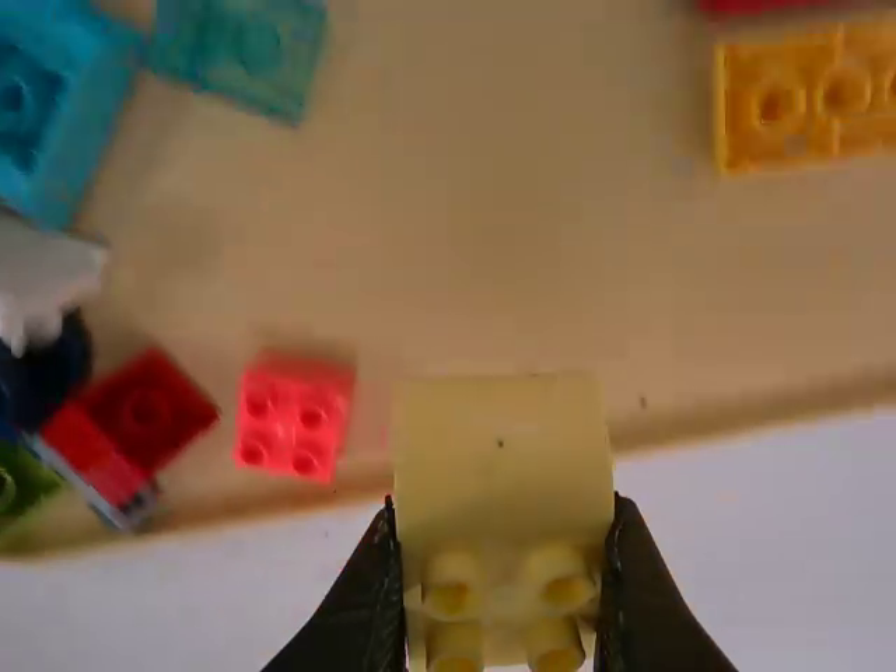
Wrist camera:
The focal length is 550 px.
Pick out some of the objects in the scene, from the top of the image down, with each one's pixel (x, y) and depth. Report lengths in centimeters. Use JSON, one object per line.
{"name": "translucent teal toy brick", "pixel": [262, 55], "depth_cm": 14.5}
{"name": "blue toy brick", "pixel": [67, 69], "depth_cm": 14.4}
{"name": "white plastic toy piece", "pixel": [44, 276], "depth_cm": 16.1}
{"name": "dark blue toy piece", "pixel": [34, 385], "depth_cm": 17.0}
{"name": "red toy brick", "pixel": [149, 409], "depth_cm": 18.0}
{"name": "orange toy brick", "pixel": [293, 413], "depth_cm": 16.6}
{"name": "translucent teal toy brick", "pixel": [25, 483], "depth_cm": 18.5}

